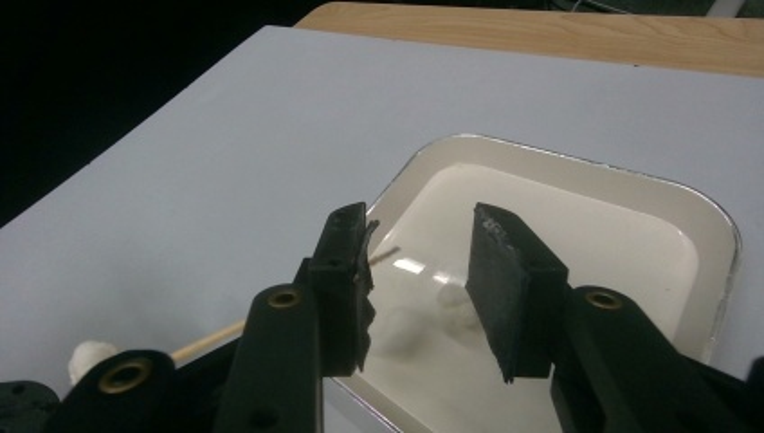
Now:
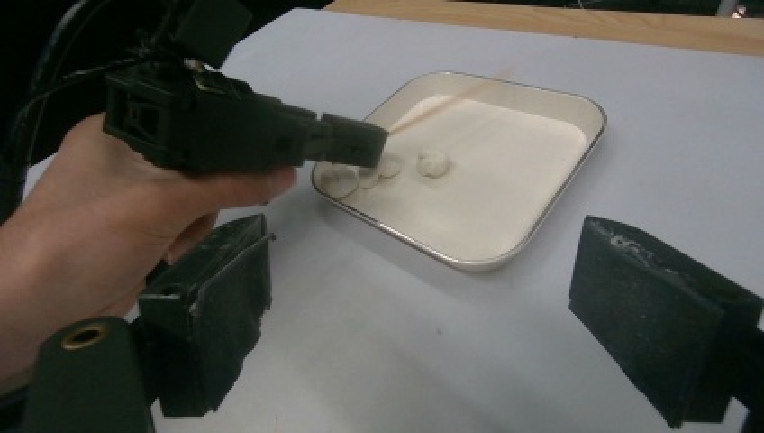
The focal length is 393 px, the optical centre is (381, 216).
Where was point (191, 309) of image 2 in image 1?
on the gripper
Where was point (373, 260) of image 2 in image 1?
out of view
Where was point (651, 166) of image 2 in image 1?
out of view
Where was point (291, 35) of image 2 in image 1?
[261, 64]
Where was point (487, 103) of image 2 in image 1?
[531, 180]
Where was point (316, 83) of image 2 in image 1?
[295, 139]
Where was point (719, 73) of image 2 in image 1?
out of view
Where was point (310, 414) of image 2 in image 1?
out of view
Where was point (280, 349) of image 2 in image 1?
out of view
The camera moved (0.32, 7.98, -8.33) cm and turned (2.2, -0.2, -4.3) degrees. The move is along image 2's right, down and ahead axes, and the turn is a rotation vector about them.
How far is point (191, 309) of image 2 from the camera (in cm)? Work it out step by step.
In image 1: it moves with the camera, so can't triangulate
Estimated depth ~ 6.1 cm
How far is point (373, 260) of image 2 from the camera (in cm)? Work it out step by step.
In image 1: out of view, so can't triangulate
Estimated depth ~ 22.6 cm
